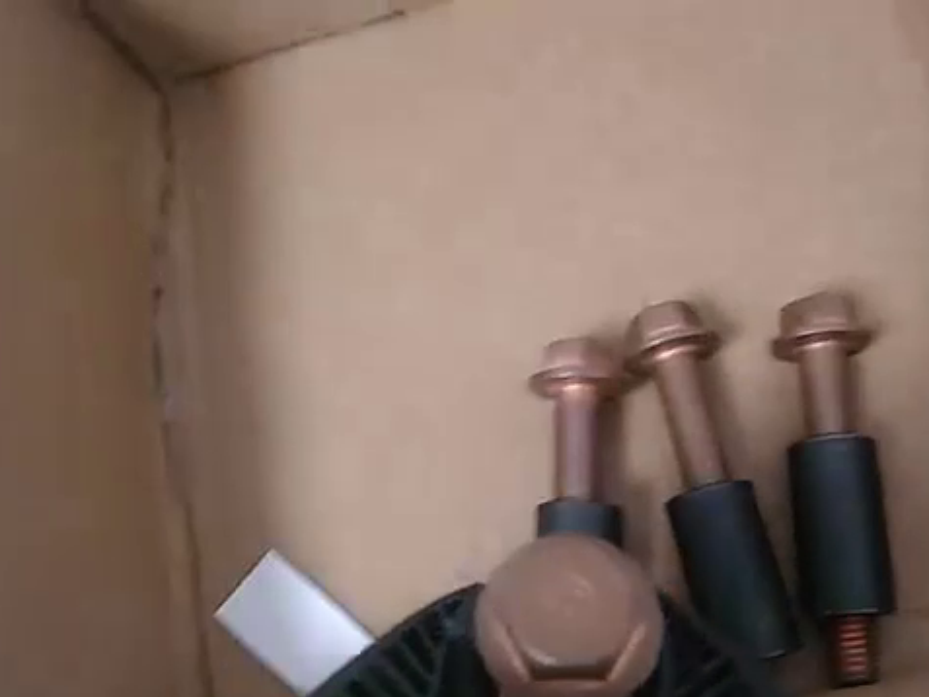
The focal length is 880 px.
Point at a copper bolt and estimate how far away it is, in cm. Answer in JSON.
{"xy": [667, 339], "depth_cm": 17.5}
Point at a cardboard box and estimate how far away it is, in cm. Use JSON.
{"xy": [281, 242], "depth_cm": 20.5}
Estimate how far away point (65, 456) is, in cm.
16.5
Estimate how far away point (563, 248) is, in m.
0.199
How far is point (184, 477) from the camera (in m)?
0.195
